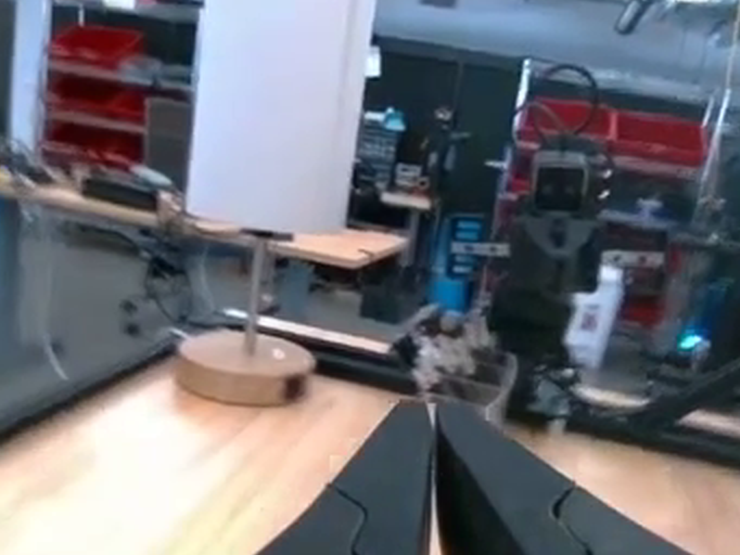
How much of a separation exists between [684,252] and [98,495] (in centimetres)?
377.4

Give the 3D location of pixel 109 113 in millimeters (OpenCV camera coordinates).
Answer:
(-1454, -911, 3960)

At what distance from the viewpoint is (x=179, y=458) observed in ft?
1.773

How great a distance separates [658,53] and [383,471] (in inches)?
188.12

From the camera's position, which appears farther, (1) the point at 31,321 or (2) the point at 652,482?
(1) the point at 31,321

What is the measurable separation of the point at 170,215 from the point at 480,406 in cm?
154.7

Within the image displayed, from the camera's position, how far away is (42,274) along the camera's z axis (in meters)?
3.182

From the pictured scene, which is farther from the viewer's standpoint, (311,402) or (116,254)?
(116,254)

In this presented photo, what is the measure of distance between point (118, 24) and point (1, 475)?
3.916 m

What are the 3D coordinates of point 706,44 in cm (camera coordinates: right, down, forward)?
(200.7, -138.9, 424.3)

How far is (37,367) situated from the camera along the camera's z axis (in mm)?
2723

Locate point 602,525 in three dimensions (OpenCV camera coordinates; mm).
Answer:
(22, 24, 65)

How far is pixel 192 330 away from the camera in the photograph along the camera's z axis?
31.64 inches

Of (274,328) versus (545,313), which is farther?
(274,328)

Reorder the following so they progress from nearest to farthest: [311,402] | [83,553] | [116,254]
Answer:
[83,553]
[311,402]
[116,254]

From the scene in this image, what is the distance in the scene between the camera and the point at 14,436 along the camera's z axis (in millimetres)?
520

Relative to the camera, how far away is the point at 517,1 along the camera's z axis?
14.552ft

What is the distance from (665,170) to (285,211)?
3652 millimetres

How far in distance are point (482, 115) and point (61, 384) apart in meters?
3.899

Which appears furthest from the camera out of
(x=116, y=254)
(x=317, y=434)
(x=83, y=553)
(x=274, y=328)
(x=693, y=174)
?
(x=116, y=254)

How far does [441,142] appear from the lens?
13.964 ft

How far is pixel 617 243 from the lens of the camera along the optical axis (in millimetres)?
586

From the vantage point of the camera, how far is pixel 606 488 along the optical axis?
2.018 feet
